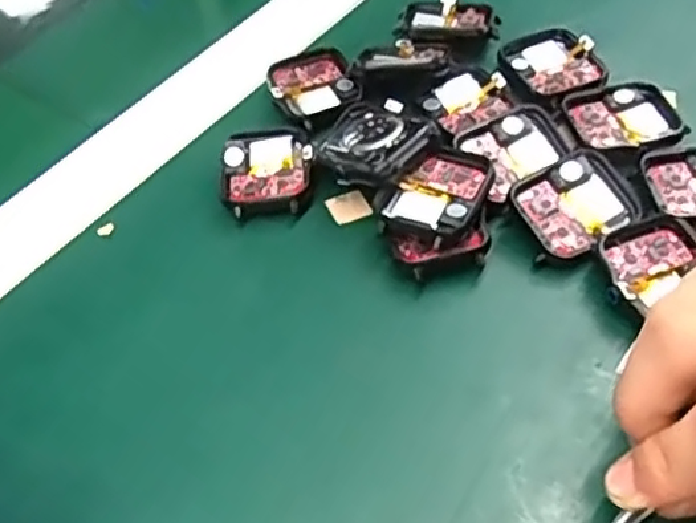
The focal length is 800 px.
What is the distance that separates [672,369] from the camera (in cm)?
20.6

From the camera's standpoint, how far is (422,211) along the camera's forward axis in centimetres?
29.7

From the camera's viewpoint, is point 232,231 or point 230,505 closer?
point 230,505

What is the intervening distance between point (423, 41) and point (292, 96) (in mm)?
68

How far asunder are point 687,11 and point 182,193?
258mm

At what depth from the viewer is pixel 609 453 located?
0.248 meters

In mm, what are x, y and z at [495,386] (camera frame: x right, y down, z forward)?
(49, 41, 264)

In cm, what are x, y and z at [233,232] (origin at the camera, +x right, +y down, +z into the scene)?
(-4.5, -1.1, 31.5)

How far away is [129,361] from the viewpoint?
28.1 centimetres

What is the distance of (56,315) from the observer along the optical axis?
0.969 ft

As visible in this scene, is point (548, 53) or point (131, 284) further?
point (548, 53)

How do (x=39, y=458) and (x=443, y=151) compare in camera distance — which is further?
(x=443, y=151)

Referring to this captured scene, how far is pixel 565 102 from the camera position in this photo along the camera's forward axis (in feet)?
1.108

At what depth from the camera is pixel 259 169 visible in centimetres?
33.0

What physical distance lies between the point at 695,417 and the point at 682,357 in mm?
15

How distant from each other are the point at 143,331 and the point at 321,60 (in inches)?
6.15

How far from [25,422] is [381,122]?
173 millimetres

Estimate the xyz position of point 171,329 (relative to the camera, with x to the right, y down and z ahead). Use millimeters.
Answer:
(-64, 25, 289)

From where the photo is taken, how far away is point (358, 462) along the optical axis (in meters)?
0.250

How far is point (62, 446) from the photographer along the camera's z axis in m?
0.262

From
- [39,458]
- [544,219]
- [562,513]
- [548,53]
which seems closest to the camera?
[562,513]

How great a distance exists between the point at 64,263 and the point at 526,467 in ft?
0.626

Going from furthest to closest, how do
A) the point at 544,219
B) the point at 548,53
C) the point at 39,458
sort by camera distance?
the point at 548,53
the point at 544,219
the point at 39,458
